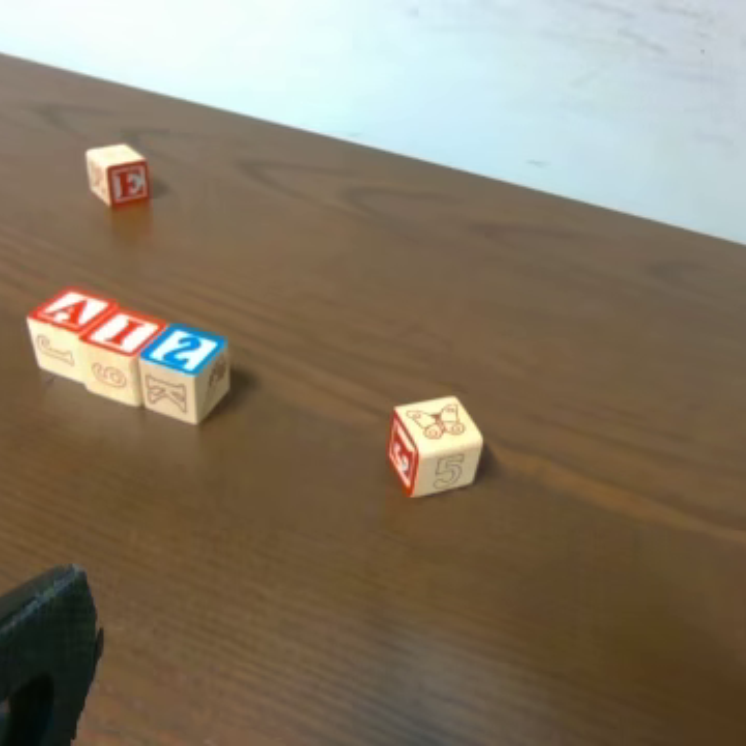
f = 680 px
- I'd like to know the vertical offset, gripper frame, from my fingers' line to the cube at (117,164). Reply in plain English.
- The cube at (117,164) is 1.1 cm up.
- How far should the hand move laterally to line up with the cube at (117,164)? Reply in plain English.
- 19.8 cm to the left, more or less.
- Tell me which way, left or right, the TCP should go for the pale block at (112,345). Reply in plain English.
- That's left.
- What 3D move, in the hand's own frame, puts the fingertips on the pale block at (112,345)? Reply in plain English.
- Move the gripper 13.3 cm to the left, 4.1 cm down and 20.1 cm forward.
